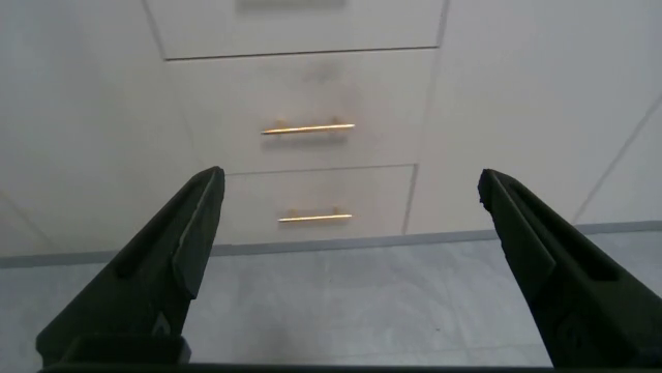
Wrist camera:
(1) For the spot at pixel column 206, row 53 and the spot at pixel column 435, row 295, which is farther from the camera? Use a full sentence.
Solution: Comparing the spot at pixel column 206, row 53 with the spot at pixel column 435, row 295, the object at greater depth is the spot at pixel column 435, row 295.
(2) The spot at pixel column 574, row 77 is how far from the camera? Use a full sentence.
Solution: Relative to the camera, the spot at pixel column 574, row 77 sits at a depth of 536 mm.
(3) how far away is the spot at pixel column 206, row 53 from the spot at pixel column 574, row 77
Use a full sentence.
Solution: The spot at pixel column 574, row 77 and the spot at pixel column 206, row 53 sit about 571 mm from each other.
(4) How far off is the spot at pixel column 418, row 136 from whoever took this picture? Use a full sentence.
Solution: Seen from the camera, the spot at pixel column 418, row 136 lies at a depth of 605 mm.
